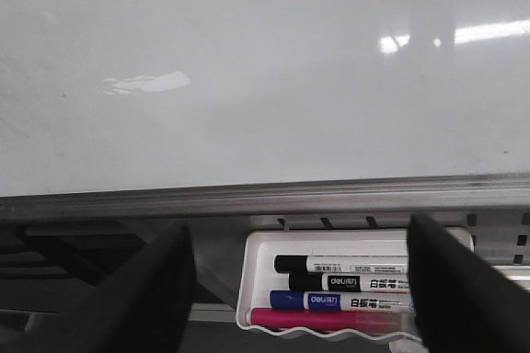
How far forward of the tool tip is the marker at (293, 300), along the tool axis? ~22.0 centimeters.
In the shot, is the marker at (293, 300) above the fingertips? No.
